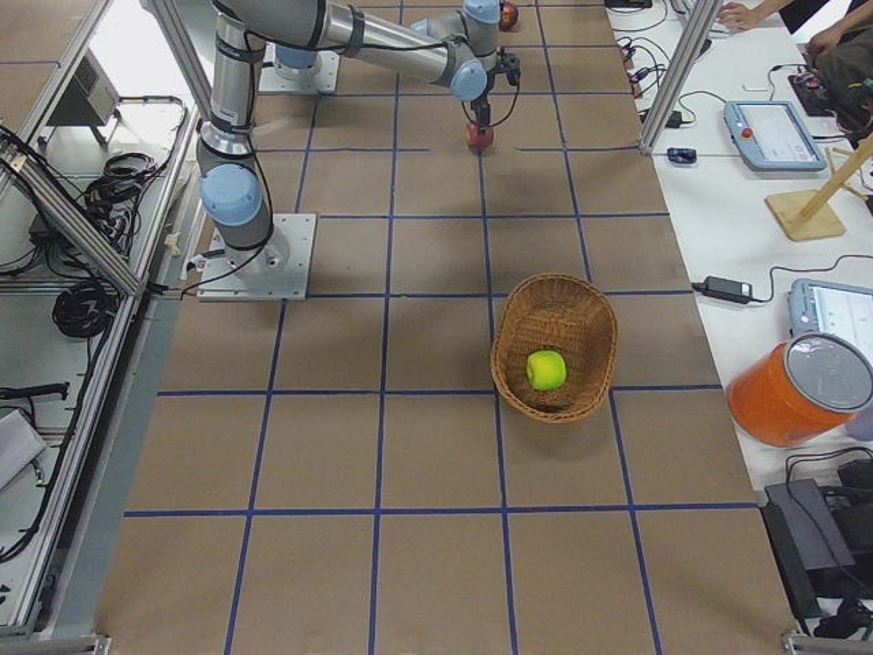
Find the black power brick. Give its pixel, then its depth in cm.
(719, 288), 125.5 cm
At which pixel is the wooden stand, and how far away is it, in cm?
(813, 213), 136.3 cm
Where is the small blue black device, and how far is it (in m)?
(674, 154), 1.494 m
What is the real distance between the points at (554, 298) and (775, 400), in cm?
47.1
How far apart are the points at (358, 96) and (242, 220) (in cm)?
70.8
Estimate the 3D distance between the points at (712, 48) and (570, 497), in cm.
169.4
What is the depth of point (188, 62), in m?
1.169
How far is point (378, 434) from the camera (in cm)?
102.1
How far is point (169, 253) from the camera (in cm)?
224.0
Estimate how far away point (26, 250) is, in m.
2.058
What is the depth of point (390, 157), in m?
1.407
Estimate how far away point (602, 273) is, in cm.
120.9
